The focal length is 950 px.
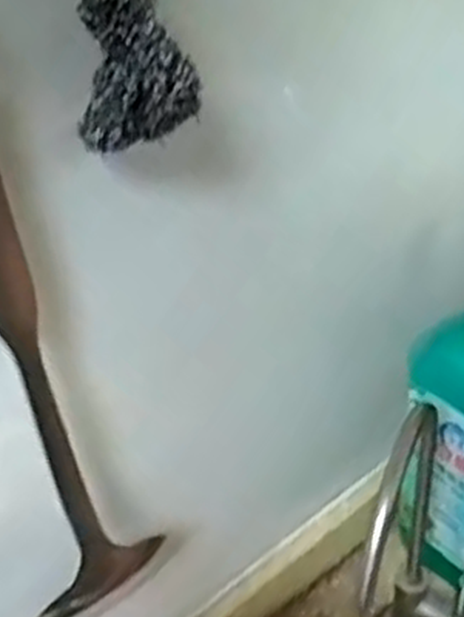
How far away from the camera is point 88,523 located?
446mm

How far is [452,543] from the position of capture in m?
0.631

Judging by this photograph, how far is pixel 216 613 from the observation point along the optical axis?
2.018ft

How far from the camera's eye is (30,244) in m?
0.365

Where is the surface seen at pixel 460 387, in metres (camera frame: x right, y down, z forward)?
(0.135, 0.047, 0.554)

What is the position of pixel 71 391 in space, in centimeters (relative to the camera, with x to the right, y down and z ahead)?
(-7.2, 3.7, 43.3)

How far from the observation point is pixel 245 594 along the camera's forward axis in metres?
0.622

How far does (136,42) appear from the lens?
0.329 meters

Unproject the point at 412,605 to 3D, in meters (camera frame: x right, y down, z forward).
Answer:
(0.120, 0.197, 0.617)

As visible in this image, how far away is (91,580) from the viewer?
47.6cm

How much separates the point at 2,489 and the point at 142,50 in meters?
0.207

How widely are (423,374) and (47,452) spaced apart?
25.0 cm

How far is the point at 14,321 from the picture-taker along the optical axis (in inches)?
14.77

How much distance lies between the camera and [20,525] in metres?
0.442
